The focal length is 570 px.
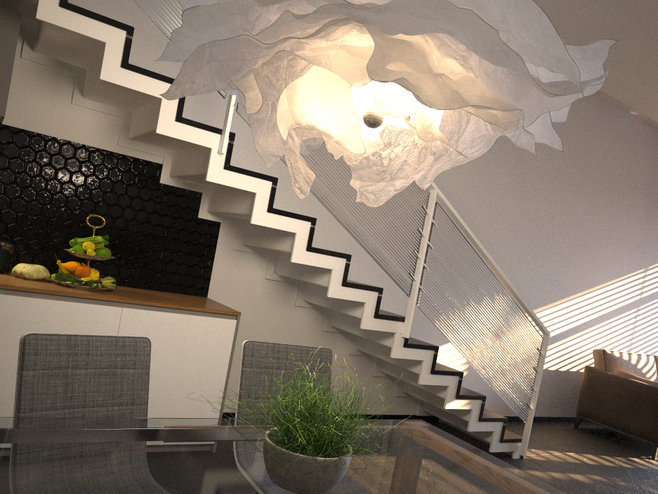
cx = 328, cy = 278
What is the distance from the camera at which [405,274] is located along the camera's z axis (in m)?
3.70

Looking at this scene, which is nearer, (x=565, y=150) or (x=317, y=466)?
(x=317, y=466)

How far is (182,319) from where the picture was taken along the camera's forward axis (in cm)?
329

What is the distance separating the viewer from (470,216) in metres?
5.25

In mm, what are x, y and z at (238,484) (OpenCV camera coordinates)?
(-226, 511, 1411)

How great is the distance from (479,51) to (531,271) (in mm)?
5078

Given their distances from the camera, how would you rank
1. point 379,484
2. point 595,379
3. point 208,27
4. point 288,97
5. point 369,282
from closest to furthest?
point 208,27 → point 288,97 → point 379,484 → point 369,282 → point 595,379

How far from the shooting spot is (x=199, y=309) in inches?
131

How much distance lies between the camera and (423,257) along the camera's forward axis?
374 centimetres

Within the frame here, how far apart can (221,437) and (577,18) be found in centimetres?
413

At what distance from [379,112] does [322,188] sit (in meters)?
1.96

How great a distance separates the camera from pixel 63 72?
11.0 feet

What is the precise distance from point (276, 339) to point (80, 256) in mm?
1648

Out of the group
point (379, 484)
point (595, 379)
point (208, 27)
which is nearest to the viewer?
point (208, 27)

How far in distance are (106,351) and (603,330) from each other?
615 centimetres

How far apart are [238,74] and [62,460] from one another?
3.46ft

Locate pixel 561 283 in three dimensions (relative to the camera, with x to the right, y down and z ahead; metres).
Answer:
(2.50, 0.05, 6.09)

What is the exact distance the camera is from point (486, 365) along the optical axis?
422 cm

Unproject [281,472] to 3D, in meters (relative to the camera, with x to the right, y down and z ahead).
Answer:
(-0.12, 0.48, 1.41)

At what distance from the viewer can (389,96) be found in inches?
53.3

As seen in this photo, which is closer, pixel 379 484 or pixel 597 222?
pixel 379 484

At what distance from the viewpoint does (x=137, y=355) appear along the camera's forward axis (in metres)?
1.97

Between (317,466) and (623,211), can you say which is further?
(623,211)
